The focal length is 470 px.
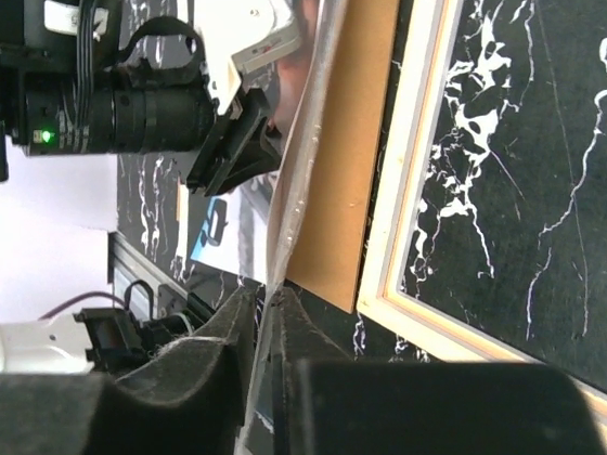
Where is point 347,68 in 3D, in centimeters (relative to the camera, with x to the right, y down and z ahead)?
(3.2, -11.7, 35.2)

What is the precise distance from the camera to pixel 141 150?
0.306 meters

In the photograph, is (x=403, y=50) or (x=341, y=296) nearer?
(x=403, y=50)

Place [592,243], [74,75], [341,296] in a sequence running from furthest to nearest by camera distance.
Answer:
[341,296], [74,75], [592,243]

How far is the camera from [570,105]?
0.243 meters

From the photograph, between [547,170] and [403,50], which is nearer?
[547,170]

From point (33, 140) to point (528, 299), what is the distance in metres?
0.296

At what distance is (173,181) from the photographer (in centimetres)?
59.1

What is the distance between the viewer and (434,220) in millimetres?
308

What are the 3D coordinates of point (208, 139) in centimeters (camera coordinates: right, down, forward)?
(-6.3, -5.9, 31.3)

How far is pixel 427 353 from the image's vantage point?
316 mm

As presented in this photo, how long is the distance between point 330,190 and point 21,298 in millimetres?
604

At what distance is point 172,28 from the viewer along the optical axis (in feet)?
1.024

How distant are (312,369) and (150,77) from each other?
0.295 meters

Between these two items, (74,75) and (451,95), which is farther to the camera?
(451,95)

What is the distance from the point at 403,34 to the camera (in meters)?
0.313

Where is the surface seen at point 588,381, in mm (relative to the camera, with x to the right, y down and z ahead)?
(147, 80, 245)

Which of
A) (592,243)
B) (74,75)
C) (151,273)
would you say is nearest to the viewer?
(592,243)

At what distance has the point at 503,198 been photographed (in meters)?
0.272

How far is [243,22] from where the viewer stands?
26.1 centimetres

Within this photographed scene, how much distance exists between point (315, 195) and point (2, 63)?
0.231 metres

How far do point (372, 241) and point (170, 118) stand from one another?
158 mm

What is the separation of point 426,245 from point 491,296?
2.09 inches
